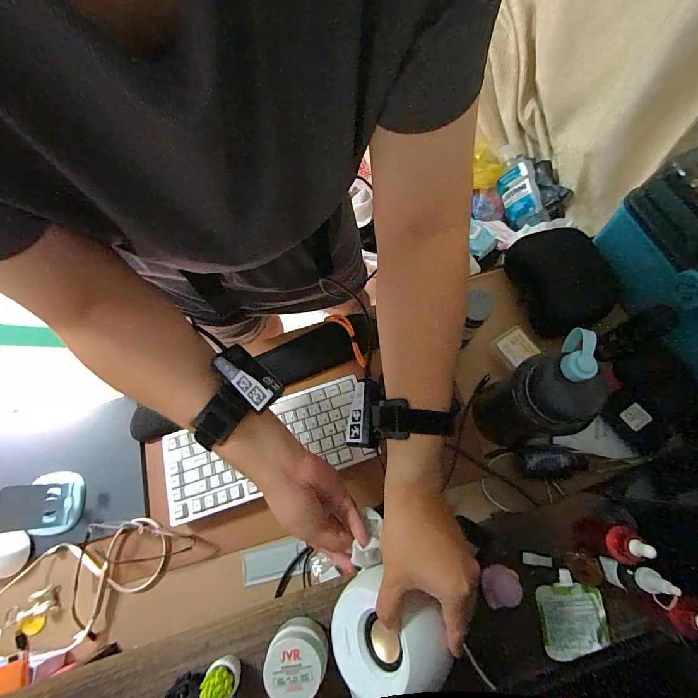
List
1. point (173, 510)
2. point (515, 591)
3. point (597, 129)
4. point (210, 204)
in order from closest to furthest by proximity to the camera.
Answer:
point (210, 204) → point (515, 591) → point (173, 510) → point (597, 129)

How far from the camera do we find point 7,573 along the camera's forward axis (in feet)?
1.713

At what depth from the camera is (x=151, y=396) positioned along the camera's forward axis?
1.141ft

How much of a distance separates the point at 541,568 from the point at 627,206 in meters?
0.514

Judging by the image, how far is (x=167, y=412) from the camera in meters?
0.352

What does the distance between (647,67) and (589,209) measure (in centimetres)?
27.5

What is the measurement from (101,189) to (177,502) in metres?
0.449

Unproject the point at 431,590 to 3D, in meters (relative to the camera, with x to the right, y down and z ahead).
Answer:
(0.069, 0.200, 0.305)

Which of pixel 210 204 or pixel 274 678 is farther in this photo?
pixel 274 678

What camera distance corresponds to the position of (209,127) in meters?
0.239

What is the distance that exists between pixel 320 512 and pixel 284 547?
21.0 cm

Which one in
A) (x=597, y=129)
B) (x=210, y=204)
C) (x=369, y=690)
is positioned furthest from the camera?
(x=597, y=129)

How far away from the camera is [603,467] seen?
517mm

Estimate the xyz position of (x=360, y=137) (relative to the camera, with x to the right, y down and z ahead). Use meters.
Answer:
(0.009, -0.166, 0.284)

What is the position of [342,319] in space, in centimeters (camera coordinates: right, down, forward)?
(-1.1, -5.0, 61.8)

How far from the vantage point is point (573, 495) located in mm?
472

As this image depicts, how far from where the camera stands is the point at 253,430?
1.174 ft

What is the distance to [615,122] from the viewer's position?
66.6 centimetres

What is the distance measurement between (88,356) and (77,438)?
581 millimetres

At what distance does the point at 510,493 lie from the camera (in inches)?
20.45

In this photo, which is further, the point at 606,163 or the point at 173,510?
the point at 606,163

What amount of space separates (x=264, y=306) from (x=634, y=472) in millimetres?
614

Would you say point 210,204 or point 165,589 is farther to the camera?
point 165,589
